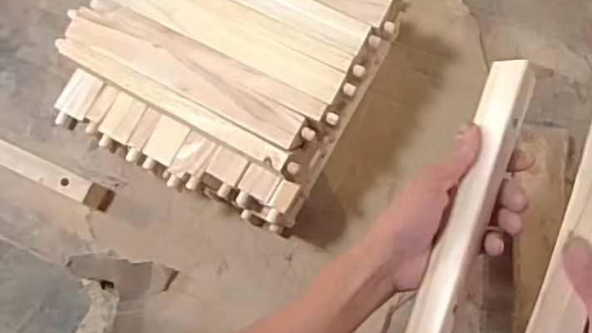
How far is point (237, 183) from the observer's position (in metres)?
0.604

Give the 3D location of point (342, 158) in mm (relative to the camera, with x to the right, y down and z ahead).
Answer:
(56, -8, 716)

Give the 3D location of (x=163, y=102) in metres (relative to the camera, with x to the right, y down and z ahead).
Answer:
(-0.125, -0.059, 0.595)

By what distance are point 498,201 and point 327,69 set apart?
200mm

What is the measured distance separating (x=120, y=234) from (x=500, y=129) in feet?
1.513

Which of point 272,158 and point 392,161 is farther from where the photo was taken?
point 392,161

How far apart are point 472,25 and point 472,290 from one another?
0.314 meters

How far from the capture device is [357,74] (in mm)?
582

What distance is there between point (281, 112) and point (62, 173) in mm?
294

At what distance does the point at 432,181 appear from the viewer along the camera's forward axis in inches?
18.25

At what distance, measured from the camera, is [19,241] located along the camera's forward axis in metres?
0.754

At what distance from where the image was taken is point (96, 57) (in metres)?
0.599

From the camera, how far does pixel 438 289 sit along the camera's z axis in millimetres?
459

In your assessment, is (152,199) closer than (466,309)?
No

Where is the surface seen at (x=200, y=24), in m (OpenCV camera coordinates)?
(-0.090, -0.135, 0.607)

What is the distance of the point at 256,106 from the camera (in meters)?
0.577

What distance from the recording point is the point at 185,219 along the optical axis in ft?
2.344

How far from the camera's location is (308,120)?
1.875ft

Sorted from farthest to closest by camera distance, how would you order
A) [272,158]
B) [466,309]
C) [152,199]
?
[152,199] → [466,309] → [272,158]

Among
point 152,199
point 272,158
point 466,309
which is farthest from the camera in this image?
point 152,199

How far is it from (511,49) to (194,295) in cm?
47.9

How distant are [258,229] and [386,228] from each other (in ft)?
0.876

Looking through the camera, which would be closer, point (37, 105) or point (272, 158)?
point (272, 158)
